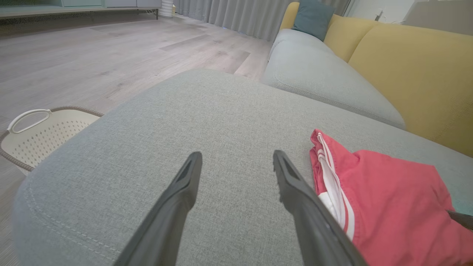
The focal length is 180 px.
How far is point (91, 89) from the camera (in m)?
0.921
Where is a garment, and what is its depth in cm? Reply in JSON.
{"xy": [388, 199], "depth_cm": 20.0}
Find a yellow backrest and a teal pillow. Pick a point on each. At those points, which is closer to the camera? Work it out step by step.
Yellow backrest: at (406, 73), depth ≈ 78.6 cm
Teal pillow: at (312, 18), depth ≈ 227.8 cm
Comparison: 78.6 < 227.8
Answer: yellow backrest
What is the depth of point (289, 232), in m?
0.188
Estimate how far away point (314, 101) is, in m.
0.469
